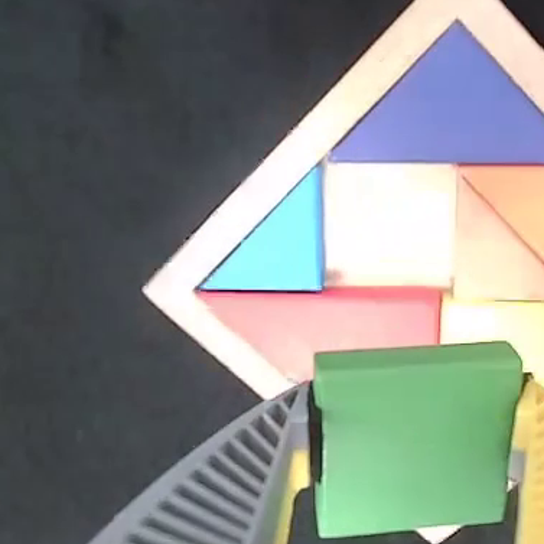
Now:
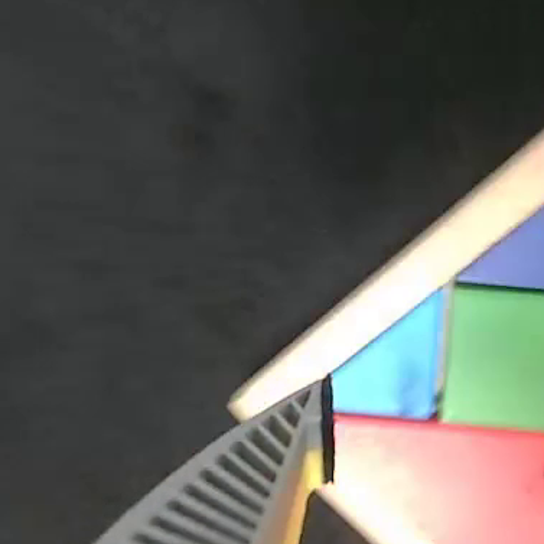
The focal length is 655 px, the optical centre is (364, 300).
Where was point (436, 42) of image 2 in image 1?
out of view
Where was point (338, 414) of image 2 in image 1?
[244, 290]
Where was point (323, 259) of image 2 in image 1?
[218, 150]
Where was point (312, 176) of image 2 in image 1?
[199, 76]
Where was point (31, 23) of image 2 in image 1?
out of view
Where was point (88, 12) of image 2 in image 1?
out of view
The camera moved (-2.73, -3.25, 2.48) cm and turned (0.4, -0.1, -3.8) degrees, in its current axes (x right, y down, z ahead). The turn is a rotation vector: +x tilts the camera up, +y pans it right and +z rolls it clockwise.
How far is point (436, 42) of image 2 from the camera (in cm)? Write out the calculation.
In image 1: out of view, so can't triangulate
Estimated depth ≈ 13.6 cm
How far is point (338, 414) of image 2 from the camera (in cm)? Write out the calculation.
In image 1: (244, 290)
Lens distortion: small
Without the rotation = (244, 290) rotated by (-0.4, 0.1, 3.8) degrees = (246, 287)
Disparity in y = 287 - 414 = -127 px
Pixels from centre = 287 - 300 = -13 px
Depth = (focal length × move down - pixels from centre × move ahead) / disparity = (655 × (-3.25) - (-13) × 2.48) / (-127) = (-2128.75 - (-32.24)) / (-127) = -2096.51 / (-127) = 16.5 cm
